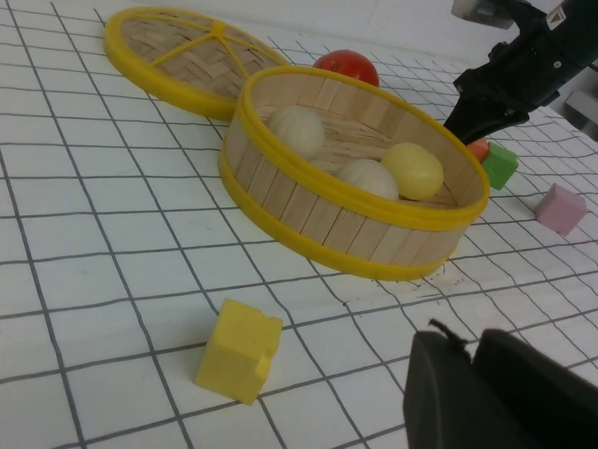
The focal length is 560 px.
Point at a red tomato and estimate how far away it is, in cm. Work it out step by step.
Pixel: (344, 61)
Opposite edges: (323, 56), (377, 72)
Apparent size = sqrt((377 - 323)^2 + (72 - 56)^2) = 56 px
Actual size: about 5.8 cm
Distance from the camera = focal length * actual size / apparent size = 560 * 5.8 / 56 = 58.0 cm
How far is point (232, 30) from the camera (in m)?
0.655
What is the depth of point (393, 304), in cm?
40.4
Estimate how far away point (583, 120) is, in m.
1.244
